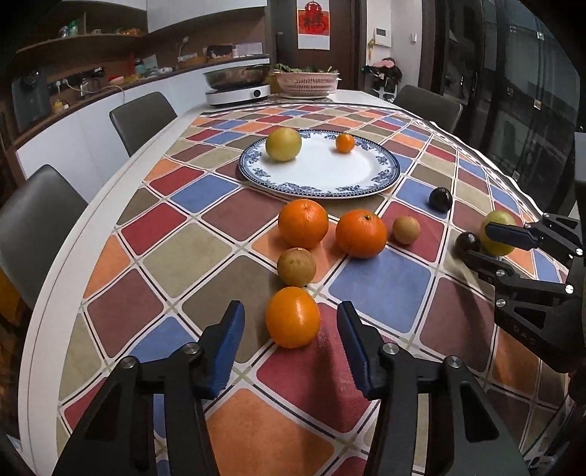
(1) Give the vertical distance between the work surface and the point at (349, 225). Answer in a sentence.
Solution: It's 1 inch up.
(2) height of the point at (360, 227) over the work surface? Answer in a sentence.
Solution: Its height is 1 inch.
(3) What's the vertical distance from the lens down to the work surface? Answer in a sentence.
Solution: The camera is at 5 inches.
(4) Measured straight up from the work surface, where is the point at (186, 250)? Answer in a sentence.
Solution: It's 0 inches up.
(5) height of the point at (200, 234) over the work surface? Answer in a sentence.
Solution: Its height is 0 inches.
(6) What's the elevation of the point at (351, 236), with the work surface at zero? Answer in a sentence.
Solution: It's 1 inch up.
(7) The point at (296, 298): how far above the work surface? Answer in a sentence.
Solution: It's 1 inch up.
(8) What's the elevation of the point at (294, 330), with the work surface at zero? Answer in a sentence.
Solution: It's 1 inch up.
